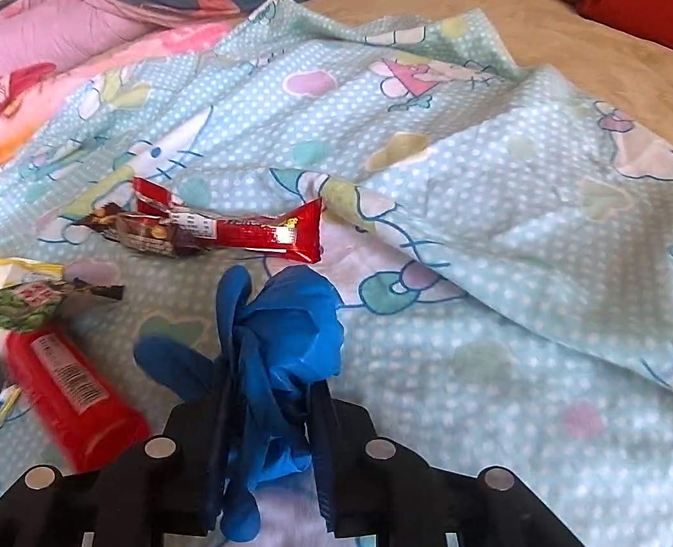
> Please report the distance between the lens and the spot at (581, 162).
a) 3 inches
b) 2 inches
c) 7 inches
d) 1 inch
c
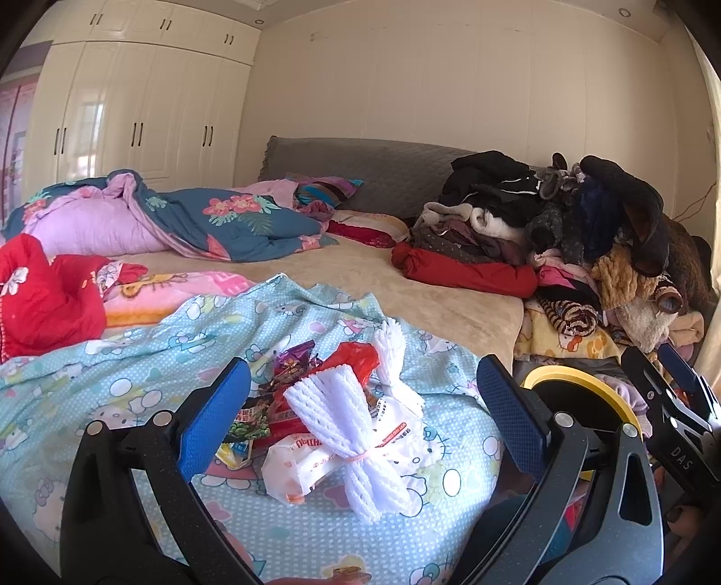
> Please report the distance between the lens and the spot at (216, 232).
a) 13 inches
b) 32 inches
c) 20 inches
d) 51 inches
b
